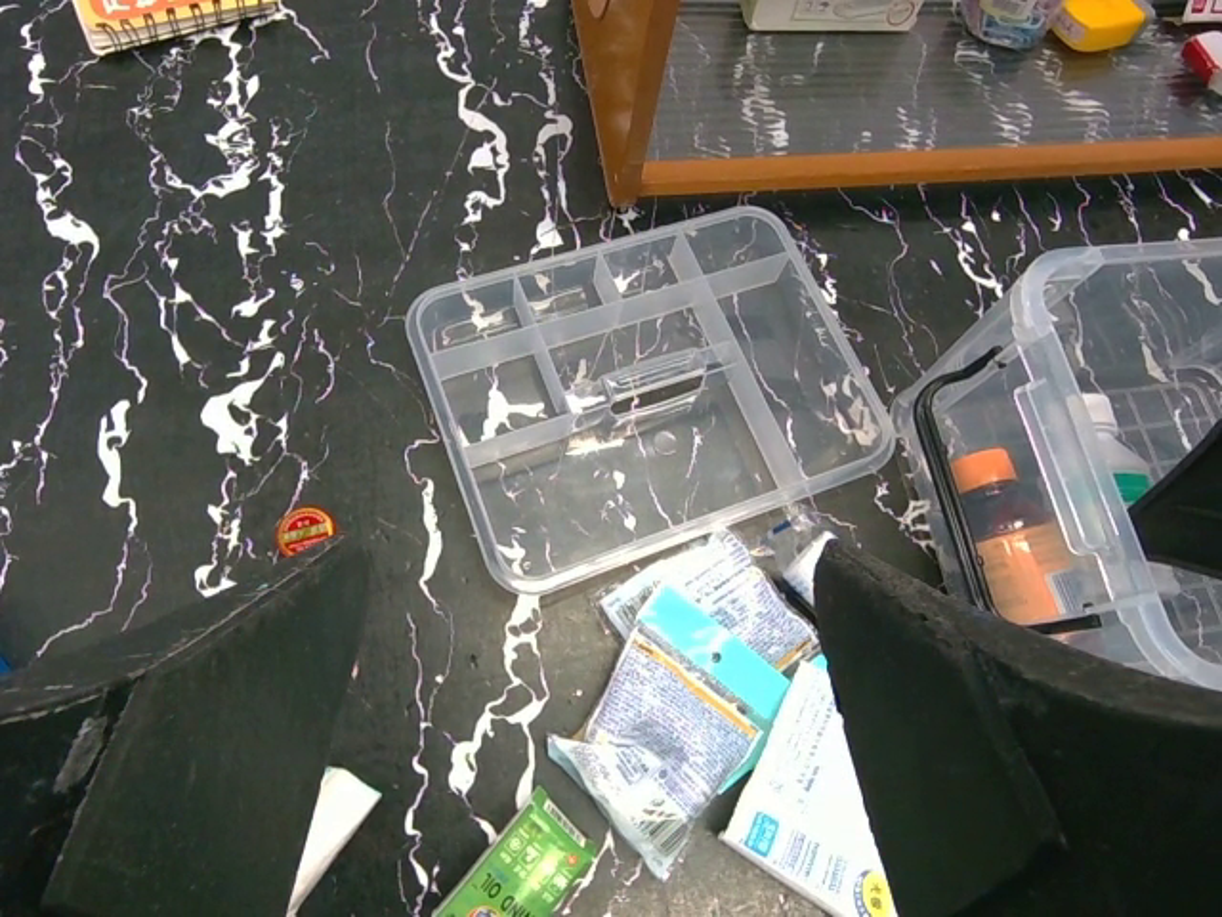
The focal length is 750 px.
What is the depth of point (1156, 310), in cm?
33.2
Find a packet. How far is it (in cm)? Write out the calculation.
Pixel: (669, 734)
Edge pixels: (604, 812), (707, 677)
Size in pixels = √((707 - 604)² + (812 - 677)²) = 170 px
Real size ≈ 6.9 cm
Depth = focal length · real size / size in pixels = 750 · 6.9 / 170 = 30.4 cm
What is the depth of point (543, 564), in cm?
34.6
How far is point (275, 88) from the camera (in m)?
0.421
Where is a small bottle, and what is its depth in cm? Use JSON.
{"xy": [1028, 564], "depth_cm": 31.9}
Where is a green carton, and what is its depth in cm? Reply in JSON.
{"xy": [524, 877], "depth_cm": 28.2}
